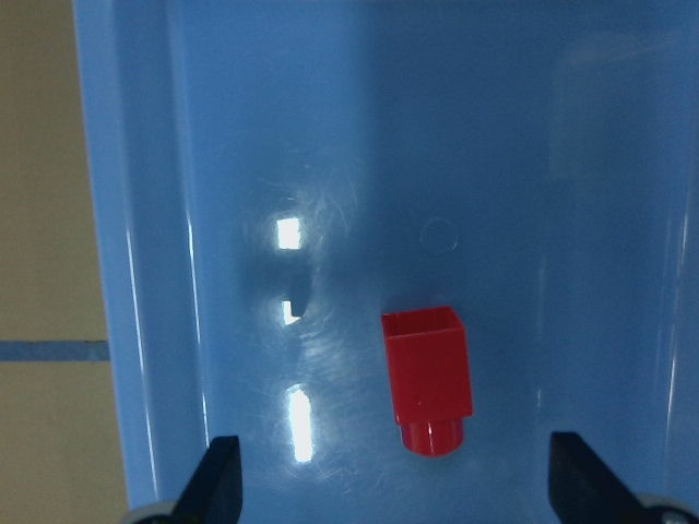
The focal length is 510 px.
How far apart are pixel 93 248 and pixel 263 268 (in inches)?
2.42

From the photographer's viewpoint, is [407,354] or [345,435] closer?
[407,354]

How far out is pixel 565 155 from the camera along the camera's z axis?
0.602 feet

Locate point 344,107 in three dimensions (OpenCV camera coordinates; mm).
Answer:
(-3, -56, 180)

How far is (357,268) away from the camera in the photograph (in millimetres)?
191

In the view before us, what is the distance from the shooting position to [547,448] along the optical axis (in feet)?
0.68

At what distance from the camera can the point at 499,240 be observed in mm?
189

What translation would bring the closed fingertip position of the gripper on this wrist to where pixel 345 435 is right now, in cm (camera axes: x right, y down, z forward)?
(-1.5, 1.2, 4.4)

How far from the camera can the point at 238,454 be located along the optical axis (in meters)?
0.14

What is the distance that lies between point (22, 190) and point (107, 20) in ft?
0.22

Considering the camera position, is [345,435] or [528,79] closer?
[528,79]

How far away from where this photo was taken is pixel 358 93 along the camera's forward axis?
0.18m

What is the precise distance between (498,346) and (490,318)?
0.040 feet

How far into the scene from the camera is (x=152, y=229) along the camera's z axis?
7.21 inches

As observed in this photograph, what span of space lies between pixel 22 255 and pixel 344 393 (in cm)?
13.0

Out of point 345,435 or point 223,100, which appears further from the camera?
point 345,435

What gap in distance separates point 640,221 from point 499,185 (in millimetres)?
55

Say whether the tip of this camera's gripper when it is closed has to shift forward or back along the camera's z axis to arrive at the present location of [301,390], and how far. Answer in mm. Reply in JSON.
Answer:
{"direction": "forward", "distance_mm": 40}

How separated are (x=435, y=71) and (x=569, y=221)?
0.07m

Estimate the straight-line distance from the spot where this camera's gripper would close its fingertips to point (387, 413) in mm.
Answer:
43

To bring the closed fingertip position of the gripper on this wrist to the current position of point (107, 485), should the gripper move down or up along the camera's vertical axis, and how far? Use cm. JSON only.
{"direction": "down", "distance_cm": 3.1}

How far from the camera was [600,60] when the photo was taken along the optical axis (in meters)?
0.18

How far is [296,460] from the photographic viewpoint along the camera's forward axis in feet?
0.68

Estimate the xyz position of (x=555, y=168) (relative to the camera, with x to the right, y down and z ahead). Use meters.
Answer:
(0.074, -0.035, 0.184)

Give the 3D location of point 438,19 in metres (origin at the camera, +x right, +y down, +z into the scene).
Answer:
(0.030, -0.084, 0.174)
